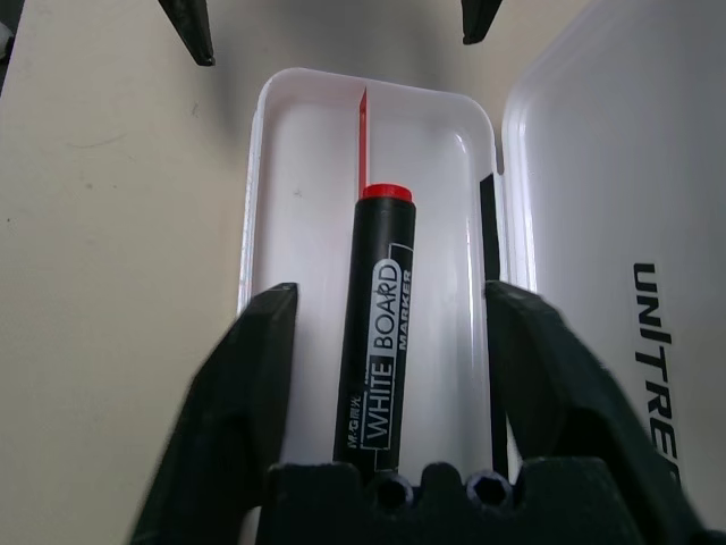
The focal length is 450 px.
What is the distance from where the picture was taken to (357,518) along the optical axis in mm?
56

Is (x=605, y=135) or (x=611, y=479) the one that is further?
(x=605, y=135)

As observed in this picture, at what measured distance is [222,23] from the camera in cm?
17.0

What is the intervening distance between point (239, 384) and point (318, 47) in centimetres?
14.8

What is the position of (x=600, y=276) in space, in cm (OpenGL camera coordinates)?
(7.3, -0.1, -13.2)

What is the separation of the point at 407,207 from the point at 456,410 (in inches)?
2.81

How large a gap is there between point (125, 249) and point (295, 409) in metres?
0.08

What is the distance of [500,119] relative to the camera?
0.617 feet

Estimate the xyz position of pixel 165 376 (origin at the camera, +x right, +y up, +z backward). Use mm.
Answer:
(-59, -33, -139)

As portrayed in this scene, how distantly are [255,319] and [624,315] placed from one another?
10.1 cm

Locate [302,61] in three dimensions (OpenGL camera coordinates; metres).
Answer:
(-0.021, 0.082, -0.175)

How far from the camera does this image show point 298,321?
151 millimetres

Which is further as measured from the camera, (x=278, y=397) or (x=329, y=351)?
(x=329, y=351)

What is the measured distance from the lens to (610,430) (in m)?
0.07

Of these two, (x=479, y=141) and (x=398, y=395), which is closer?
(x=398, y=395)

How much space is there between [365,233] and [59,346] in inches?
3.88

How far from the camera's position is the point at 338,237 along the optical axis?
161mm

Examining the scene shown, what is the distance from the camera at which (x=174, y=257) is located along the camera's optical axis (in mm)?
148

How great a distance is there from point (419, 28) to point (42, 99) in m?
0.15

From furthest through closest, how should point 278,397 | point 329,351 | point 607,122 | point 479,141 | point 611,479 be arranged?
point 479,141 → point 329,351 → point 607,122 → point 278,397 → point 611,479

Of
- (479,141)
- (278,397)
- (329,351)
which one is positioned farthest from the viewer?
(479,141)

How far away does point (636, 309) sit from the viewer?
121 millimetres

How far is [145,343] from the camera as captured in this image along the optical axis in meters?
0.14
